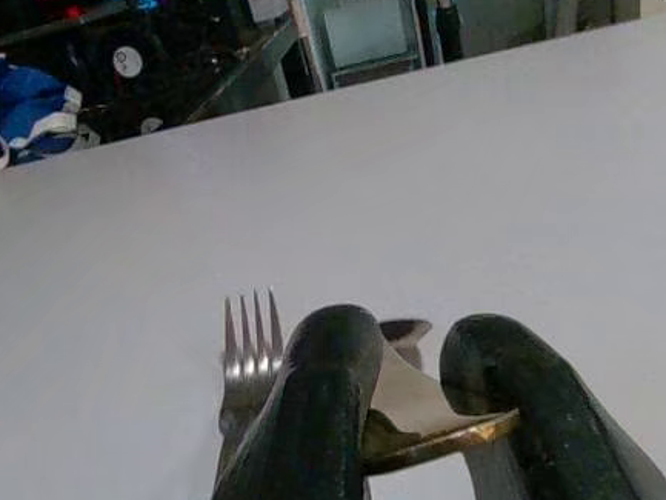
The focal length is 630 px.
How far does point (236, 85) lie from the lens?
1062 mm

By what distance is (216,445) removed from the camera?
0.205 metres

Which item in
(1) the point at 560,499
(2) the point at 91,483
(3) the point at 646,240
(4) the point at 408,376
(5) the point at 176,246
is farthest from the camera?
(5) the point at 176,246

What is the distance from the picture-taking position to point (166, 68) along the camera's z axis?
3.281 feet

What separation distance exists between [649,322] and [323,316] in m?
0.153

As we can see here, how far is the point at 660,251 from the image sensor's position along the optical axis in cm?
23.9

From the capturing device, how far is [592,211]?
0.282 m

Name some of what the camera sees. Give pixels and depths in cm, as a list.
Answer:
- spoon handle [425, 437]: 6.9 cm
- fork [243, 362]: 22.5 cm

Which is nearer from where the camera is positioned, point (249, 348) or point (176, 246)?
point (249, 348)

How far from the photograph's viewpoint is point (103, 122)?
38.78 inches

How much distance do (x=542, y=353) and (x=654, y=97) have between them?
1.274ft

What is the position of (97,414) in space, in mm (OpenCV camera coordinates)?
(-90, 63, 239)

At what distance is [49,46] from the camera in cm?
97.9

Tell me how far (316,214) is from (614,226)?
166 mm

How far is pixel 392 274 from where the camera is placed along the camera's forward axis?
0.277 meters

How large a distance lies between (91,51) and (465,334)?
101.7 centimetres

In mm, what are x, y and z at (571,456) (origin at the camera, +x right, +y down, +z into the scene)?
(25, 21, 62)
